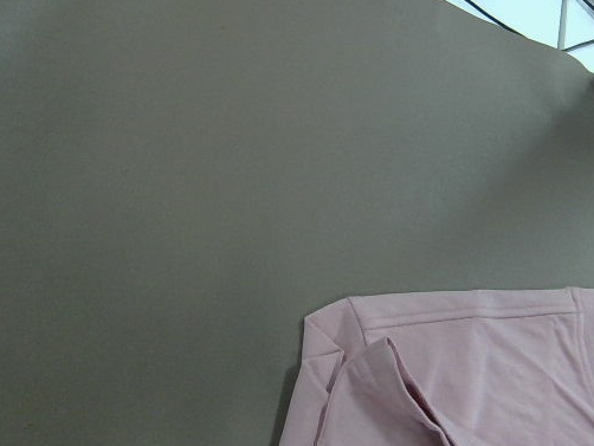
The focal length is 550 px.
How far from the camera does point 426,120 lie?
12.77 inches

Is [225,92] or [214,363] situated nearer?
[214,363]

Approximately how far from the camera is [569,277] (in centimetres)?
30.1

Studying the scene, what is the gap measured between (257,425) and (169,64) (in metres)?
0.184

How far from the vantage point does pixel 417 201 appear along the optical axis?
295 mm

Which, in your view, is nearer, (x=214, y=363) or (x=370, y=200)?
(x=214, y=363)

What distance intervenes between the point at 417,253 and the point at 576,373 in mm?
101

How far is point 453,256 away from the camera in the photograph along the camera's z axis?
286 mm

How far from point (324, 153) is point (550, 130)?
162 mm

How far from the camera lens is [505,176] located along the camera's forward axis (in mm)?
322

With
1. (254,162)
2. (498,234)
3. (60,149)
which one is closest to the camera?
(60,149)

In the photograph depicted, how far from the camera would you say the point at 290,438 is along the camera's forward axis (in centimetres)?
22.2

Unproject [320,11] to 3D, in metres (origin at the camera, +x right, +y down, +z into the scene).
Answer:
(0.014, -0.131, 0.340)

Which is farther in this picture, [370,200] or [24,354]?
[370,200]

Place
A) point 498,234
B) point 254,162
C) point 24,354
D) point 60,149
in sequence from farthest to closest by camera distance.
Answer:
point 498,234
point 254,162
point 60,149
point 24,354

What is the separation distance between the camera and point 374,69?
331 mm

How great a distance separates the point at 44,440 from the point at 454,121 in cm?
26.7

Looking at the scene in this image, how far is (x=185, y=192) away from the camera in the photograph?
259mm

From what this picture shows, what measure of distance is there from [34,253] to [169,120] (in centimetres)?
9.0

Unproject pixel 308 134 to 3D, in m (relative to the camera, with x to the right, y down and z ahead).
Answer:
(0.006, -0.048, 0.295)

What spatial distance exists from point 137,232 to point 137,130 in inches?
2.12

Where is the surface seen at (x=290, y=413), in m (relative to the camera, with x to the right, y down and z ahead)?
(-0.003, 0.078, 0.226)

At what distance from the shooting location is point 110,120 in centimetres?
26.5
